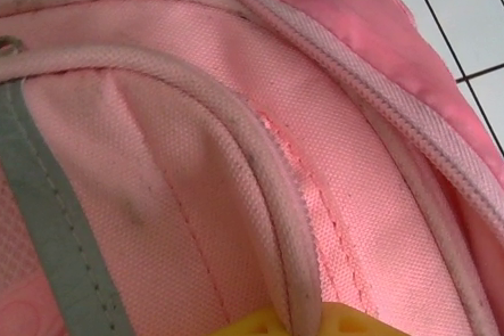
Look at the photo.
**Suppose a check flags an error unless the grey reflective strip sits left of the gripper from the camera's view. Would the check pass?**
yes

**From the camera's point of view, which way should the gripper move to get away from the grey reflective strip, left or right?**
right

